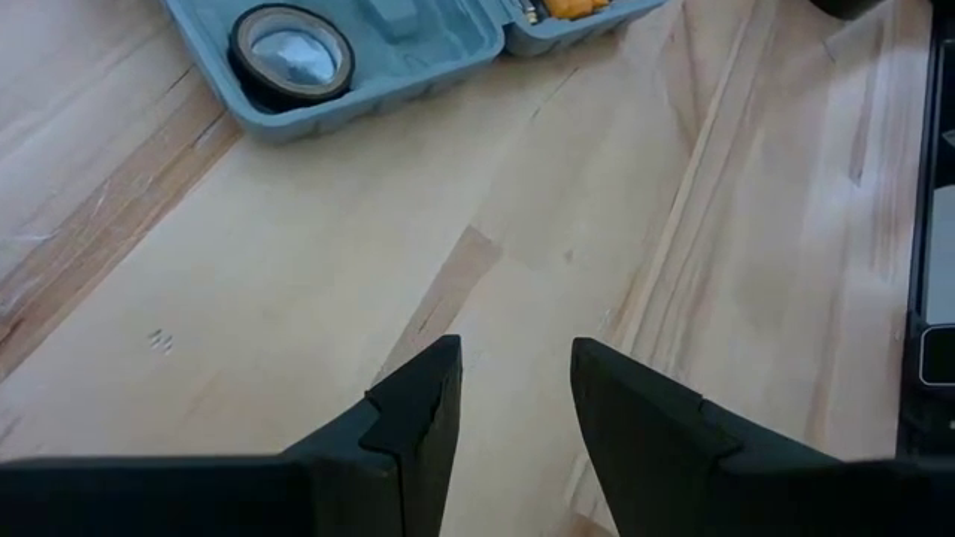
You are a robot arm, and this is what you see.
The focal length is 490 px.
### How far should you strafe to line up with the case located at 426,42? Answer in a sentence.
It's 3.4 cm to the left.

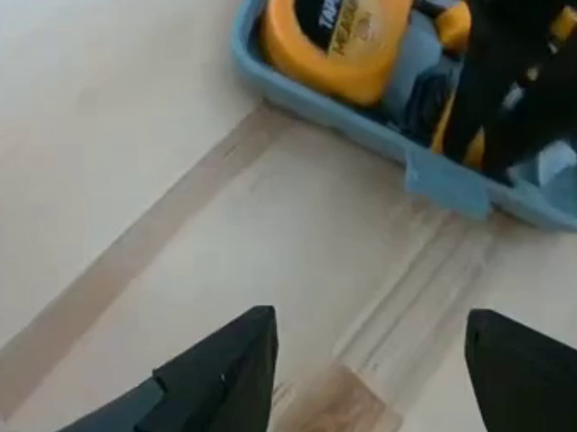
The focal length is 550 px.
### How far should you strafe to line up with the round yellow tape measure located at 336,14? Answer in a sentence.
It's 0.9 cm to the left.

